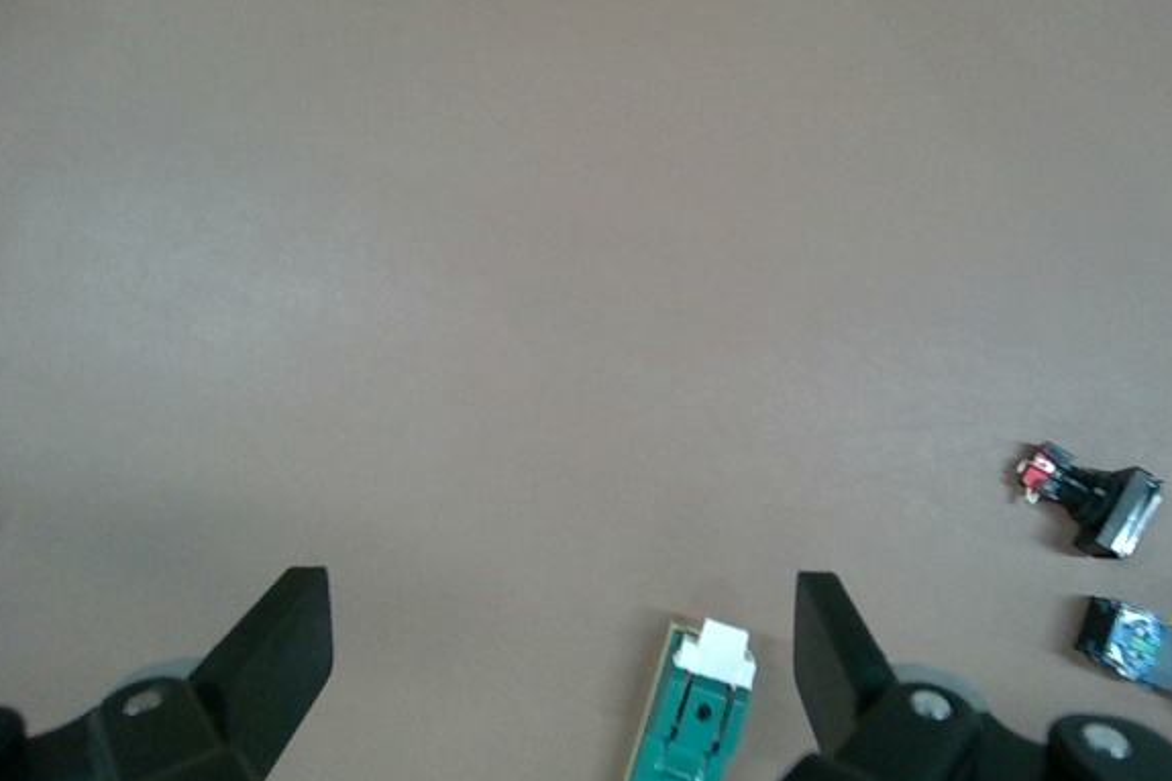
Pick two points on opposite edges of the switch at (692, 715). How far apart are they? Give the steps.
Physical size ~ 4.7 cm
Edges: (650, 703), (740, 729)
Apparent size = sqrt((740 - 650)**2 + (729 - 703)**2) = 94 px
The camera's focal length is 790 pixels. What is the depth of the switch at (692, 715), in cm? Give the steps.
Distance = focal length * physical size / apparent size = 790 * 4.7 / 94 = 39.5 cm
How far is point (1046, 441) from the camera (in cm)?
45.9
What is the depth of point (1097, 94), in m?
0.50
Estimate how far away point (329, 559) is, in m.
0.45
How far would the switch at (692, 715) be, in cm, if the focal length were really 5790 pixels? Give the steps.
Distance = focal length * physical size / apparent size = 5790 * 4.7 / 94 = 289.5 cm
